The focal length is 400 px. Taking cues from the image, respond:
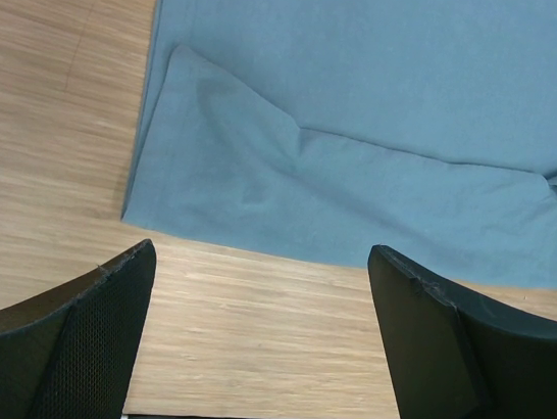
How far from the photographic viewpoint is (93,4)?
0.26 meters

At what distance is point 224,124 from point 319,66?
9.0 cm

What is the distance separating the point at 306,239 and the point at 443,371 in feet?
0.82

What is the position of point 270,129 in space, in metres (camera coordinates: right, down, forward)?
(-0.006, -0.063, 0.312)

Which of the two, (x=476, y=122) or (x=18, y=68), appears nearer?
(x=18, y=68)

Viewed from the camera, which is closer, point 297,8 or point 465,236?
point 297,8

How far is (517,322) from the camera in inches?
2.92

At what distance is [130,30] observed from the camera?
27.1 centimetres

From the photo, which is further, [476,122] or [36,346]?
[476,122]

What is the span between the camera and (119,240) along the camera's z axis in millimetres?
292

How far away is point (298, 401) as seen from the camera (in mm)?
364

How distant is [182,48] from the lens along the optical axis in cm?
28.2

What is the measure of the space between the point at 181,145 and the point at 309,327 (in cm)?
19.0

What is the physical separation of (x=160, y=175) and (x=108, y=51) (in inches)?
3.60

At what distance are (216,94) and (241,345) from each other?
0.20 metres

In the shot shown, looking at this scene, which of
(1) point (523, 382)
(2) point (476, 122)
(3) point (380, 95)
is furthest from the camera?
(2) point (476, 122)

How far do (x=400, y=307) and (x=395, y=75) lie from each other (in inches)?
10.74

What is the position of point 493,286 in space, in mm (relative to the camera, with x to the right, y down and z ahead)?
(220, 79, 412)

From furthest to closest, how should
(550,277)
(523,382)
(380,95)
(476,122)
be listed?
(550,277) → (476,122) → (380,95) → (523,382)

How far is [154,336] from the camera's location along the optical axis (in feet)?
1.03

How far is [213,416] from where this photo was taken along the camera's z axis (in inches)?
13.41

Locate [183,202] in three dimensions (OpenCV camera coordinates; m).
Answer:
(-0.072, -0.005, 0.301)

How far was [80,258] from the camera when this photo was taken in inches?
11.26
